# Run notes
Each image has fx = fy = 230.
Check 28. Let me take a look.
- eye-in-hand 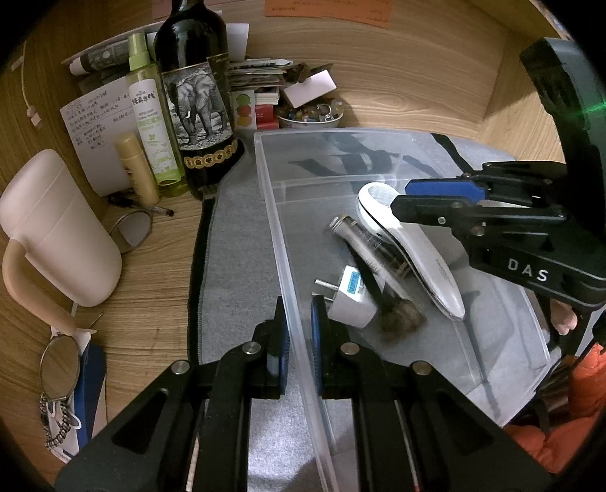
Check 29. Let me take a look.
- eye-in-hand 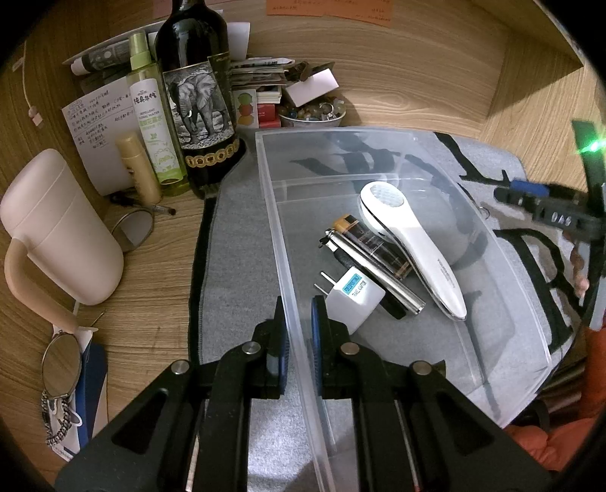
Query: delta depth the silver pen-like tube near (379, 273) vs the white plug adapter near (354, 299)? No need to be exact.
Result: 4 centimetres
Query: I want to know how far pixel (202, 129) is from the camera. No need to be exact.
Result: 18 centimetres
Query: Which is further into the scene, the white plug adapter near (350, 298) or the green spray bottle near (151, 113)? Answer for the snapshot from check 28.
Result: the green spray bottle
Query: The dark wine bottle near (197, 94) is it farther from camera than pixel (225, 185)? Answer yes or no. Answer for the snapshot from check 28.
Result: no
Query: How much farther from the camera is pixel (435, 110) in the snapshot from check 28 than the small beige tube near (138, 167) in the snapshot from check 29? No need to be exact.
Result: 18 centimetres
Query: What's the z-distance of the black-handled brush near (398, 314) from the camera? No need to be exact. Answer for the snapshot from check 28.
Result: 16 centimetres
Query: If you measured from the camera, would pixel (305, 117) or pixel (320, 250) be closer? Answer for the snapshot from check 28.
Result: pixel (320, 250)
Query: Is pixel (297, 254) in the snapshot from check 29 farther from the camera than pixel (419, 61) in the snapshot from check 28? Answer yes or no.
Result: no
